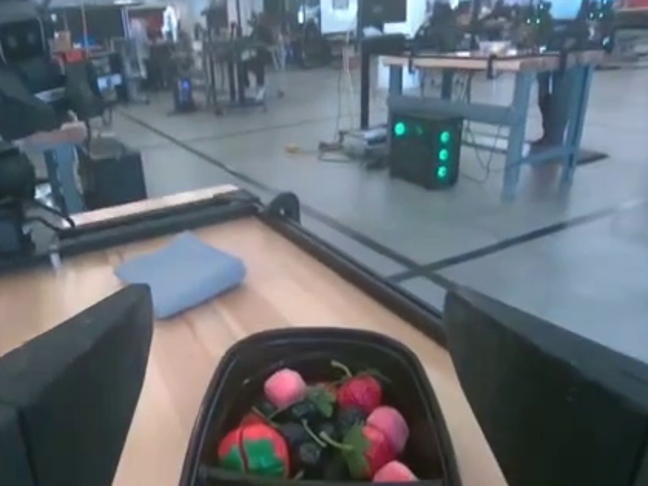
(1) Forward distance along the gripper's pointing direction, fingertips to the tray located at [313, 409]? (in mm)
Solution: 205 millimeters
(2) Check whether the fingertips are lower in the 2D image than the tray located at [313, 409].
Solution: no
